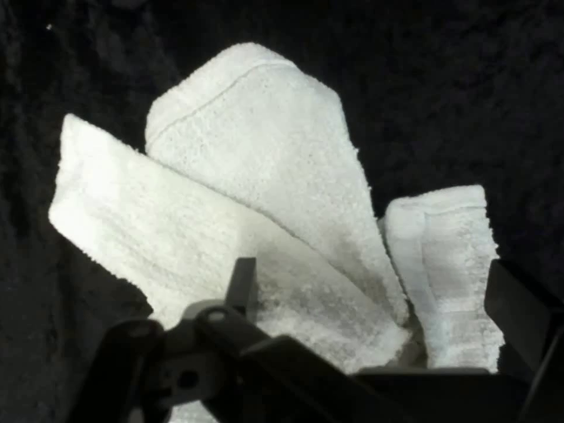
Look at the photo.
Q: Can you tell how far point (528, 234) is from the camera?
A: 0.210 meters
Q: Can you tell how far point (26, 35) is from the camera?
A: 0.208 meters
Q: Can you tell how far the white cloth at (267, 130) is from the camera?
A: 0.170 meters
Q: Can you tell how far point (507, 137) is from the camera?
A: 0.204 meters
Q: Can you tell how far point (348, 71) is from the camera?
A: 0.204 meters
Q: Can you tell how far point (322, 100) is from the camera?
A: 0.167 meters
